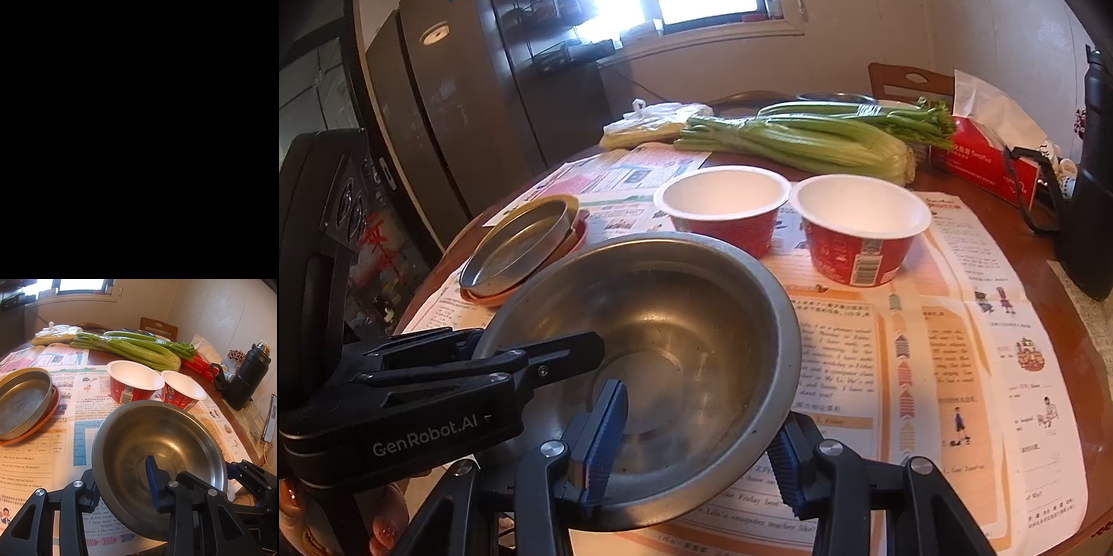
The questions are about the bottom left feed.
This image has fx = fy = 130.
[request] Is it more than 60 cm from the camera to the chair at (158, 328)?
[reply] yes
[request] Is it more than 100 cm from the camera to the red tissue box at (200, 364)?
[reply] no
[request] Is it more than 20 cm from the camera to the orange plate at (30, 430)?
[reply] no
